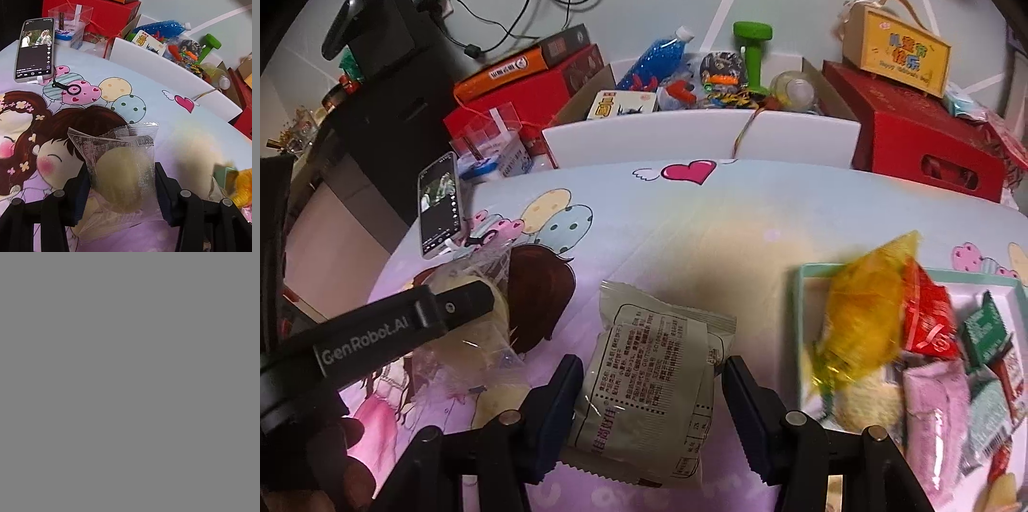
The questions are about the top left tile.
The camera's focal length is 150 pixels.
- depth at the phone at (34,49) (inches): 9
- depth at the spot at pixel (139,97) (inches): 11
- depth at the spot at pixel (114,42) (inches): 12
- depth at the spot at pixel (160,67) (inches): 13
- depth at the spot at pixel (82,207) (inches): 3
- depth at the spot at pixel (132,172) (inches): 4
